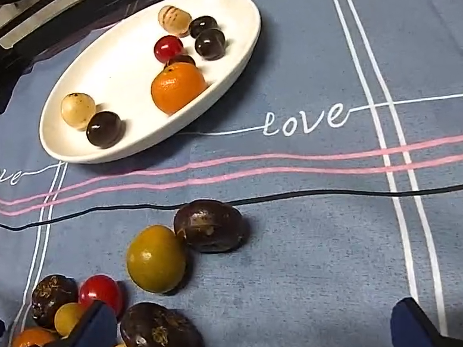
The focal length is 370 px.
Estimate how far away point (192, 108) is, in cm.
26.4
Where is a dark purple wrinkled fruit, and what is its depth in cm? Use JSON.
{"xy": [159, 336], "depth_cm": 17.9}
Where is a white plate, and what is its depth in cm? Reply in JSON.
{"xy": [116, 68], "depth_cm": 39.6}
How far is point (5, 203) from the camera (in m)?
0.349
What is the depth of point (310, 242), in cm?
21.2
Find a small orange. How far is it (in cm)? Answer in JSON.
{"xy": [179, 82], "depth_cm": 27.5}
